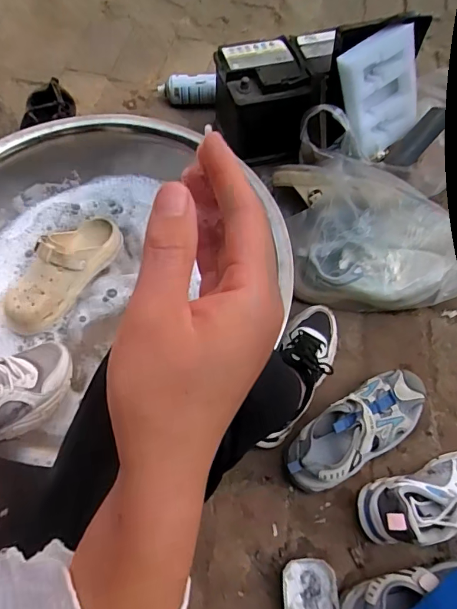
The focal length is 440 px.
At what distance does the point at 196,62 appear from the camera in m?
1.119

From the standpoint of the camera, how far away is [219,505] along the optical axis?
0.690m

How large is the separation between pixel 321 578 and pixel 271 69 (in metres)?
0.863

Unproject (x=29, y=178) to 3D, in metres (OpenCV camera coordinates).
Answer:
(-0.374, -0.238, 0.827)

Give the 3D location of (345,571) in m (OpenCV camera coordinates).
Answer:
(0.172, 0.392, 0.647)

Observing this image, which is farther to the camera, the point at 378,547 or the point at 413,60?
the point at 413,60

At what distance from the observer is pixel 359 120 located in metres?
0.789

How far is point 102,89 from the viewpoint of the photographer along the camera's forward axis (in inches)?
41.75

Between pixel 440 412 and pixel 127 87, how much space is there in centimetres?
97.8

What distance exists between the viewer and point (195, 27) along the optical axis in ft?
3.661

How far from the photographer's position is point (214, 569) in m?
0.655

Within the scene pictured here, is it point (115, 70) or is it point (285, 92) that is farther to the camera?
point (115, 70)

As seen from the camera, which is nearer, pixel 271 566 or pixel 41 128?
pixel 271 566

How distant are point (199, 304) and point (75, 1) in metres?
1.352

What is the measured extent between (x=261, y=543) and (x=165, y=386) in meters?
0.609

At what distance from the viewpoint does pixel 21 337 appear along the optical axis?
73.6 cm

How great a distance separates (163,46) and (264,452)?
1.000m

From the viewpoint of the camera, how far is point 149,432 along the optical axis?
17.0 cm

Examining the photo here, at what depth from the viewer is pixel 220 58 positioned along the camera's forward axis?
2.804 feet

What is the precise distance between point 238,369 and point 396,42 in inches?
29.74

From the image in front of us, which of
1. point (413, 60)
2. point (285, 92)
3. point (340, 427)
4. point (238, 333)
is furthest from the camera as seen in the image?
point (285, 92)

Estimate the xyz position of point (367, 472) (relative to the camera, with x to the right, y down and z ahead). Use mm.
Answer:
(222, 268, 700)

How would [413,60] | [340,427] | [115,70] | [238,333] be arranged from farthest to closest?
[115,70] → [413,60] → [340,427] → [238,333]
